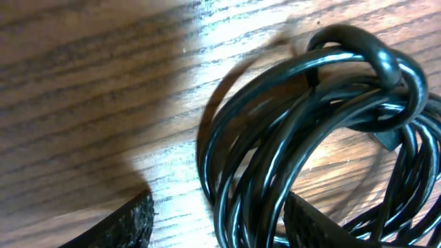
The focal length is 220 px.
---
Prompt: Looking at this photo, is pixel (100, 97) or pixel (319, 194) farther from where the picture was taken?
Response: Pixel (319, 194).

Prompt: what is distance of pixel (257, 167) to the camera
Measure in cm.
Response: Approx. 8.3 cm.

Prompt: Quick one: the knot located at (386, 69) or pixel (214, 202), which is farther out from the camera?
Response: Pixel (214, 202).

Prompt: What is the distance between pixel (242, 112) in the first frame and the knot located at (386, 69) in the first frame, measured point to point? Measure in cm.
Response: Approx. 4.9 cm.

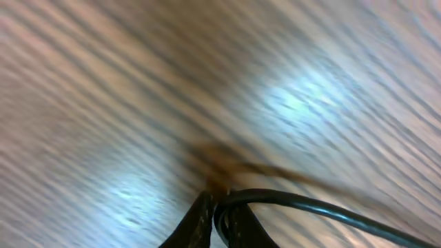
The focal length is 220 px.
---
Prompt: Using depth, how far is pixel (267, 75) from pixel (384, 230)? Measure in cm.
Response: Approx. 8.2 cm.

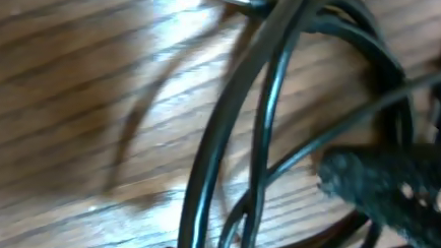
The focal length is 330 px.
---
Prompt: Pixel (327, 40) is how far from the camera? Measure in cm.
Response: Approx. 11.0 cm.

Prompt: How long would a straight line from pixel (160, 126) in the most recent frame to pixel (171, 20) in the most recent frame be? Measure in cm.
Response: Approx. 3.0 cm.

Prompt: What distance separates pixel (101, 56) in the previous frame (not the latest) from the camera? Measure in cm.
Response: Approx. 8.1 cm.

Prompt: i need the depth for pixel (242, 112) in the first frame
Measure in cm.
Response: Approx. 9.1 cm.

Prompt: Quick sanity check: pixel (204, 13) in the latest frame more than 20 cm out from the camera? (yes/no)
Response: No.

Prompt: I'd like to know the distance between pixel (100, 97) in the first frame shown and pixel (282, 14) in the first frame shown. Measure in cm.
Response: Approx. 7.0 cm.

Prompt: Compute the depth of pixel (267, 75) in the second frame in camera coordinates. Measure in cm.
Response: Approx. 8.2 cm.

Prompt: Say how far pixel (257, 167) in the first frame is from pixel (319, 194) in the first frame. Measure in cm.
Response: Approx. 6.5 cm.

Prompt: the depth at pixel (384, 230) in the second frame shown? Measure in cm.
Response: Approx. 9.3 cm.

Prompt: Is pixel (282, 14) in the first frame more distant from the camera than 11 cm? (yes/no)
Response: No.

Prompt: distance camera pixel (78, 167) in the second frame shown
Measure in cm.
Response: Approx. 9.1 cm.

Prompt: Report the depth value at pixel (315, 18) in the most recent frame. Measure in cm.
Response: Approx. 9.8 cm.

